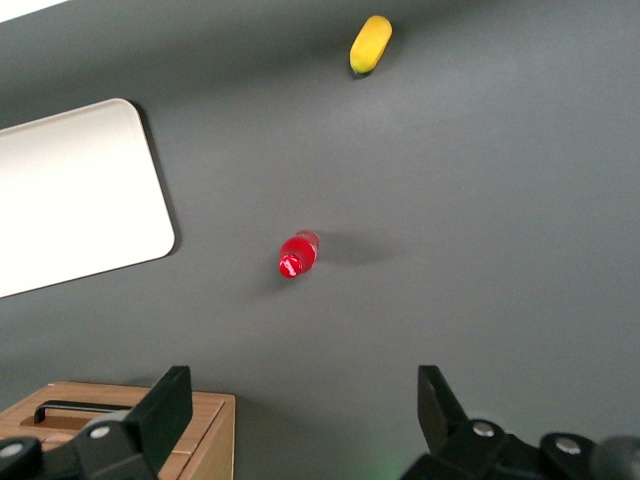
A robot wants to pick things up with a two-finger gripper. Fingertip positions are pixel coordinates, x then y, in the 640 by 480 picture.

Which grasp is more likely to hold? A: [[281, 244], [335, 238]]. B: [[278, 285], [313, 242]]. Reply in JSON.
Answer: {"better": "B", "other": "slips"}

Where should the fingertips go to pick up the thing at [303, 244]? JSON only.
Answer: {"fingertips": [[266, 261], [320, 257]]}

